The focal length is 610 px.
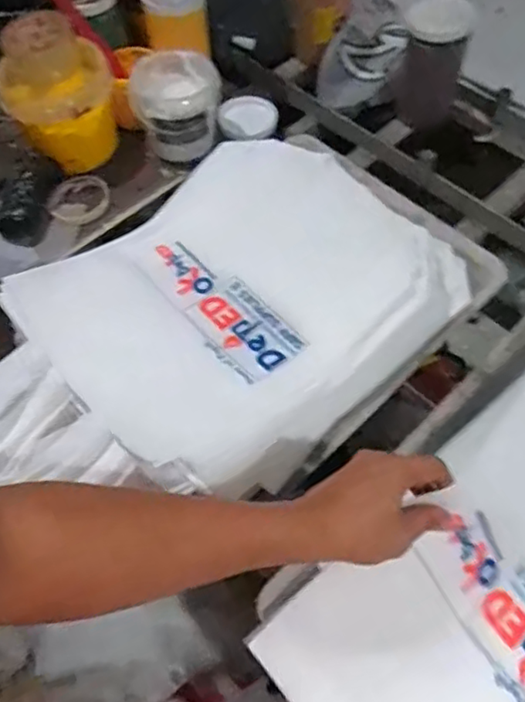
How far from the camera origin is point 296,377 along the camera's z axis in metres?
0.682

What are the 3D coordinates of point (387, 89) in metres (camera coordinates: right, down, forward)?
(0.209, -0.440, 1.015)

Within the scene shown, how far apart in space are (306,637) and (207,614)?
943 millimetres

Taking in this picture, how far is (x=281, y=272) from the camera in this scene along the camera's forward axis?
756 millimetres

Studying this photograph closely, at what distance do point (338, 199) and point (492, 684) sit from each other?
547 millimetres

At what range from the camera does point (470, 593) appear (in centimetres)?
54.8

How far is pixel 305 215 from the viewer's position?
77.4 cm

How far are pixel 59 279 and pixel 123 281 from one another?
2.84 inches

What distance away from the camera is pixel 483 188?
100.2 cm

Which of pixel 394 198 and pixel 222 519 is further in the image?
pixel 394 198

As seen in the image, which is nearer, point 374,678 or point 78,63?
point 374,678

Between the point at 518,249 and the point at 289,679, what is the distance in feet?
2.181

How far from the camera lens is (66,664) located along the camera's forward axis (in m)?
1.310

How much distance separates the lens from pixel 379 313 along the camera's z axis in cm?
71.6

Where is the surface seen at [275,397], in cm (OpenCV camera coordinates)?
(1.4, 4.9, 66.5)

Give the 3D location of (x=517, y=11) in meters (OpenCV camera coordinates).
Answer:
(0.496, -0.662, 1.179)

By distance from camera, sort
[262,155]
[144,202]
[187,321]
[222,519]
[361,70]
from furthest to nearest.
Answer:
1. [361,70]
2. [144,202]
3. [262,155]
4. [187,321]
5. [222,519]

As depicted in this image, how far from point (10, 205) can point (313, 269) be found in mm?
451

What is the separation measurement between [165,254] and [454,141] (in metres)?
0.555

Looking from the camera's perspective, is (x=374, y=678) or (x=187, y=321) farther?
(x=187, y=321)

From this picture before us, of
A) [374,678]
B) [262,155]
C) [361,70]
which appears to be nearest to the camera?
[374,678]

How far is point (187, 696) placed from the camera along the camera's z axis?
1262 millimetres

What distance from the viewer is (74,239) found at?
882mm
